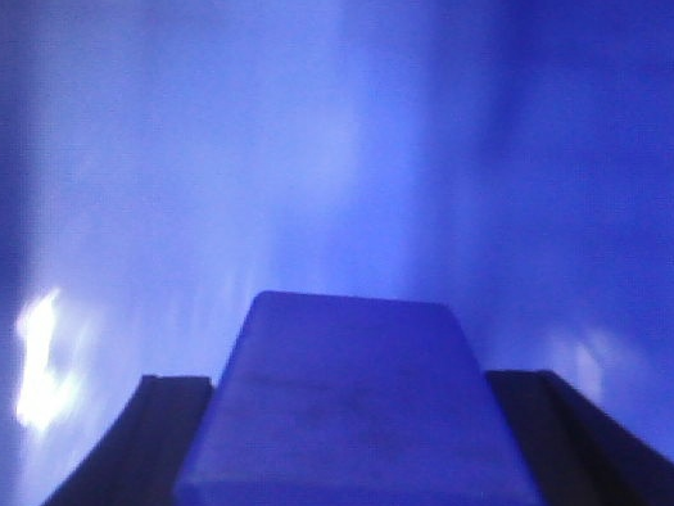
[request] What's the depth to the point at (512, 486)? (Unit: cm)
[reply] The camera sees the point at (512, 486) at a depth of 7.0 centimeters.
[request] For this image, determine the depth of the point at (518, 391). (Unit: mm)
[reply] The estimated depth of the point at (518, 391) from the camera is 101 millimeters.
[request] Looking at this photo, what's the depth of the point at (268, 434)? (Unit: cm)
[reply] The point at (268, 434) has a depth from the camera of 7.8 centimeters.
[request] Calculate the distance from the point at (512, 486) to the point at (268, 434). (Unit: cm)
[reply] The estimated distance from the point at (268, 434) to the point at (512, 486) is 2.9 centimeters.
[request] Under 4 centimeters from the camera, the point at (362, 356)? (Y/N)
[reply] N.
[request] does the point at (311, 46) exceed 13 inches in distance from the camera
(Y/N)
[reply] N.
